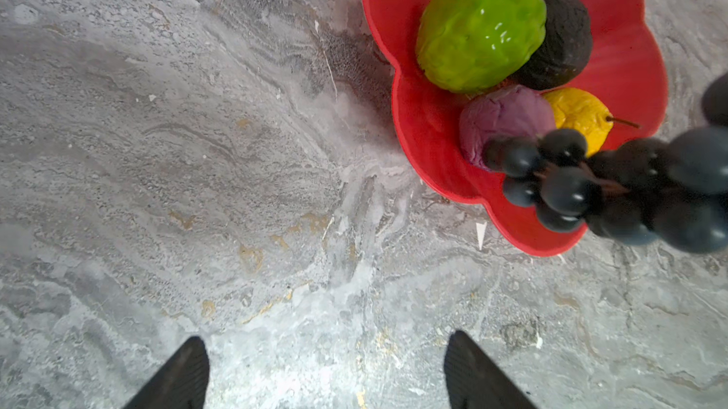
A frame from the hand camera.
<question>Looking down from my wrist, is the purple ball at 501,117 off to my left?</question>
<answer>No.</answer>
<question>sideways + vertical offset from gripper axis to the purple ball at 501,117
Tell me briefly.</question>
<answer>Move the gripper 109 millimetres right and 22 millimetres up.</answer>
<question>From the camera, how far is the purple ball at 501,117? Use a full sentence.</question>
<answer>The distance between the lens and the purple ball at 501,117 is 200 millimetres.</answer>
